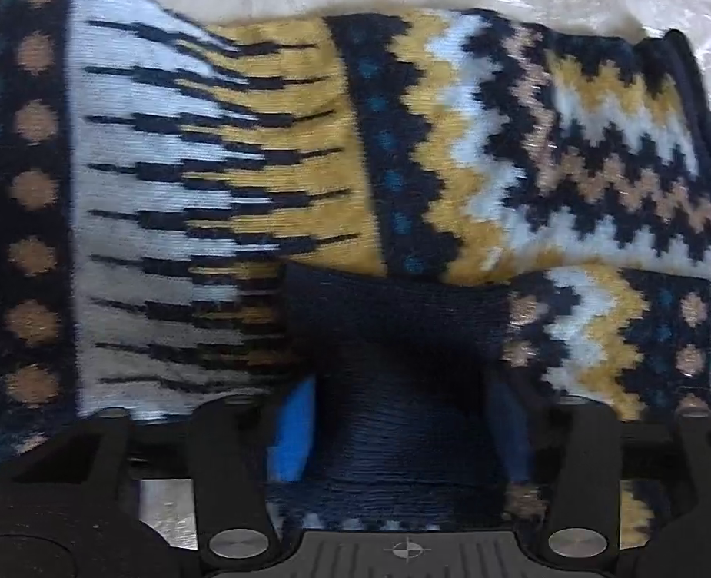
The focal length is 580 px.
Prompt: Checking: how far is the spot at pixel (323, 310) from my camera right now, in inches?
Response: 5.2 in

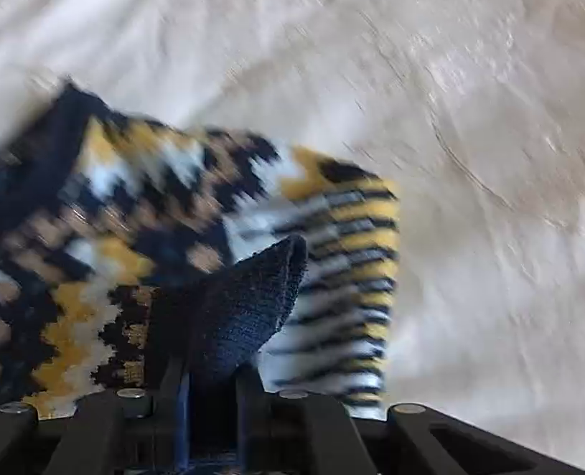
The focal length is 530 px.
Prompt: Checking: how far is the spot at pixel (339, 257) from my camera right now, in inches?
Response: 7.5 in

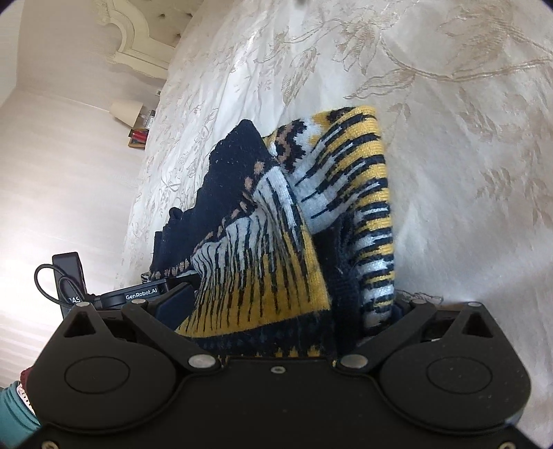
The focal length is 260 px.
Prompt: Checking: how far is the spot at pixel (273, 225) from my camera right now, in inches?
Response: 6.2 in

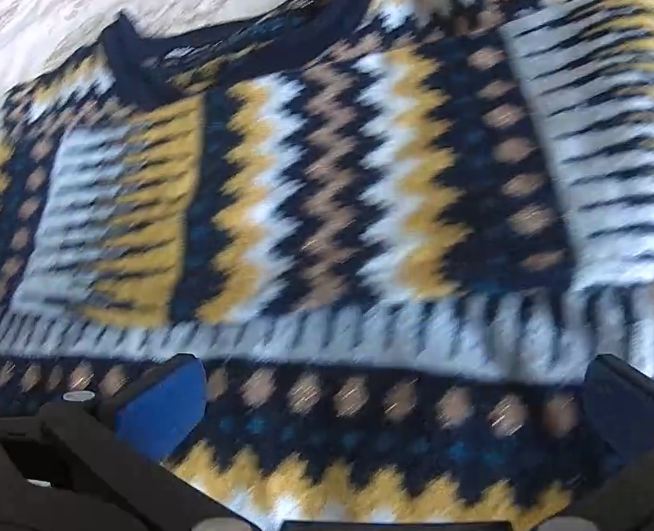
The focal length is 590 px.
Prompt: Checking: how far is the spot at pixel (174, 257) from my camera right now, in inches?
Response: 8.7 in

